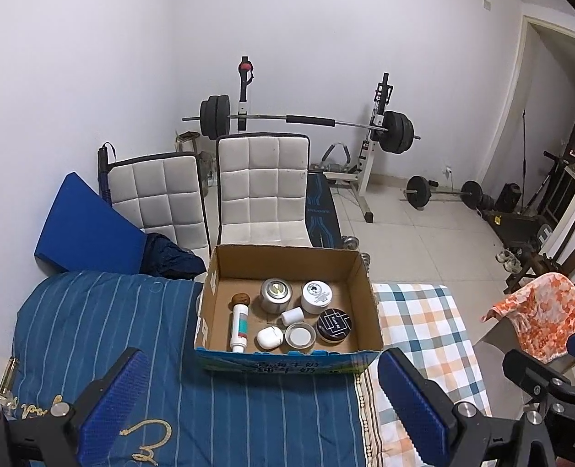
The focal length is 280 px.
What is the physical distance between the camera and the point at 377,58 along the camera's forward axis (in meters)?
1.795

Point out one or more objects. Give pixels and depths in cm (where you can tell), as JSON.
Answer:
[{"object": "bedspread", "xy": [251, 451], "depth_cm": 38.0}, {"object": "barbell", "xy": [306, 121], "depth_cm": 183.4}, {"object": "wall", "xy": [31, 94]}]

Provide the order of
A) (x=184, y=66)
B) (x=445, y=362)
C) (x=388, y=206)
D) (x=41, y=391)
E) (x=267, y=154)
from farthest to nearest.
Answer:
1. (x=388, y=206)
2. (x=184, y=66)
3. (x=267, y=154)
4. (x=445, y=362)
5. (x=41, y=391)

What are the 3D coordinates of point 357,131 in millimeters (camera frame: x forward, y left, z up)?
(2182, -586, 852)

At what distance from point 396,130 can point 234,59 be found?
4.080 feet

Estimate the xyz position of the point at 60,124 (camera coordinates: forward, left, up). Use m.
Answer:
(0.597, 0.671, 0.363)

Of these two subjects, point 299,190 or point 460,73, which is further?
point 460,73

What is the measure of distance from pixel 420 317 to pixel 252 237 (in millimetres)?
818

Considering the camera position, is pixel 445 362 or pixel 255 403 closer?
pixel 255 403

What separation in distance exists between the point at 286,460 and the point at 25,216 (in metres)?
0.830

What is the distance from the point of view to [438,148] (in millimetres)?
2349

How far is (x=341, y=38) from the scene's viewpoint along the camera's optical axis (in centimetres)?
168.8

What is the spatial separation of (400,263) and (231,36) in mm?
1974

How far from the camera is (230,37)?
161.3cm

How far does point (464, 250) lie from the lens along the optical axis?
2027mm

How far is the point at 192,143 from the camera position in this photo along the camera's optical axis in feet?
6.212

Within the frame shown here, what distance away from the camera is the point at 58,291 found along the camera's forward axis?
51.2 cm

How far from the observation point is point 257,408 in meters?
0.446
